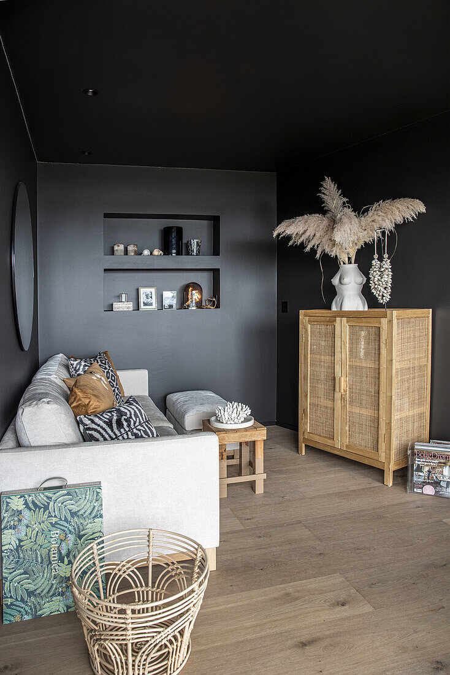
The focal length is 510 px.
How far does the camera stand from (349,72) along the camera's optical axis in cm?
280

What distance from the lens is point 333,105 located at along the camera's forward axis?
3281 mm

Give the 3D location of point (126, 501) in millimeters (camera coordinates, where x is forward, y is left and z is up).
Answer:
(2160, 419, -696)

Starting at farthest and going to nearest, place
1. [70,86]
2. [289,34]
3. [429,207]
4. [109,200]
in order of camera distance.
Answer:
[109,200] > [429,207] > [70,86] > [289,34]

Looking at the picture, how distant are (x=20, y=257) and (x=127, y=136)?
1.40m

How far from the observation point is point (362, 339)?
142 inches

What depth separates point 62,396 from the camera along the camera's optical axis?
266cm

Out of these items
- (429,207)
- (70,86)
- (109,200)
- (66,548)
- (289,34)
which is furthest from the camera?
(109,200)

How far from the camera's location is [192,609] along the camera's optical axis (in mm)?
1655

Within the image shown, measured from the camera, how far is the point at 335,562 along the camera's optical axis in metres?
2.41

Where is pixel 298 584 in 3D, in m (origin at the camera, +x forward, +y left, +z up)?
(2.23, -0.32, -1.08)

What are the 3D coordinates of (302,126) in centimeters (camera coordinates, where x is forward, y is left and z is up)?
(369, -56, 153)

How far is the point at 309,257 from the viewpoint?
4703 millimetres

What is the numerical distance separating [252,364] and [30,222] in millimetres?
2447

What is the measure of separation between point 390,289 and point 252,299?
5.11ft

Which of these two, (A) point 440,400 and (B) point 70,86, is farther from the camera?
(A) point 440,400

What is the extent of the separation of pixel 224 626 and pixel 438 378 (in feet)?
7.88

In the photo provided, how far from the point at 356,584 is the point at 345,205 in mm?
2926

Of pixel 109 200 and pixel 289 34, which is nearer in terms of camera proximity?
pixel 289 34

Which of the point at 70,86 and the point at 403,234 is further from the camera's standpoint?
the point at 403,234

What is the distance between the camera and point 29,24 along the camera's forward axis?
226 cm

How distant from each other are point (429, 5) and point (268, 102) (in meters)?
1.19

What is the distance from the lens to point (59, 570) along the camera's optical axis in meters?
1.99
